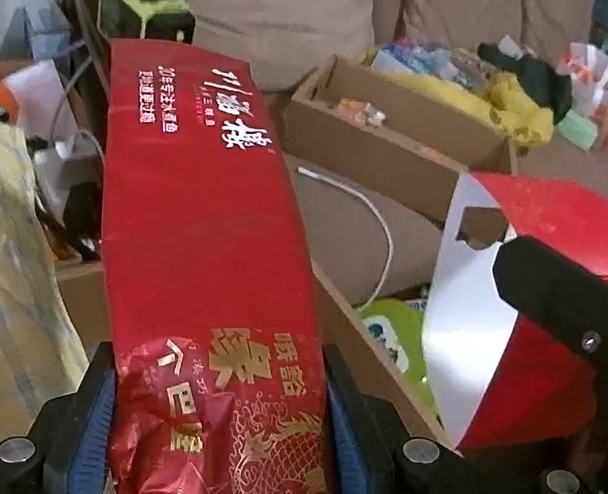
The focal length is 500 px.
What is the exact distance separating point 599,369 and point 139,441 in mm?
104

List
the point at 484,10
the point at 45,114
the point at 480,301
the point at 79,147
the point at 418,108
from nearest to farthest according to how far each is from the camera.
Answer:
the point at 480,301 → the point at 79,147 → the point at 45,114 → the point at 418,108 → the point at 484,10

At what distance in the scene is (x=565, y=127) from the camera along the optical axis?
1.19 meters

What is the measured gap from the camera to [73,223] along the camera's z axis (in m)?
0.55

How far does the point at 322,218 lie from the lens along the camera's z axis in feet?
2.23

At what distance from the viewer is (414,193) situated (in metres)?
0.74

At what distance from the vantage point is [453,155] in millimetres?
904

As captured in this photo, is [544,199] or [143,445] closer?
[143,445]

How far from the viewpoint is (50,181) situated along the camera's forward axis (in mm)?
595

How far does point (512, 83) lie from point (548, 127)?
162 millimetres

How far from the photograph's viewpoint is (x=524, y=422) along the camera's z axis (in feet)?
0.52

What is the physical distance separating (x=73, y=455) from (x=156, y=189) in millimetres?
85

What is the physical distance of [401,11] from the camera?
1.15 m

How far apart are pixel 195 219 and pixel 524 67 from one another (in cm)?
126.6

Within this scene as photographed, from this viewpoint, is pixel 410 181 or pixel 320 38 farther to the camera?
pixel 320 38

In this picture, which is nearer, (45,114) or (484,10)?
(45,114)

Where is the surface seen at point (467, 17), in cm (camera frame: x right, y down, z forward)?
(46.6, -60.9, 119.9)

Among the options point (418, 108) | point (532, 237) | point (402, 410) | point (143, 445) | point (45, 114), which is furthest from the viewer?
point (418, 108)

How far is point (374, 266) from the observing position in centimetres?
69.0

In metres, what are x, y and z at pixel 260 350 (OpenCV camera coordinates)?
(-0.009, 0.023, 0.106)

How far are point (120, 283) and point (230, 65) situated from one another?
12.6 centimetres

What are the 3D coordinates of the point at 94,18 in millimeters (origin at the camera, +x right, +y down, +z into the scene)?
(-299, -340, 627)

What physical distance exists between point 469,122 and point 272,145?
2.589 feet
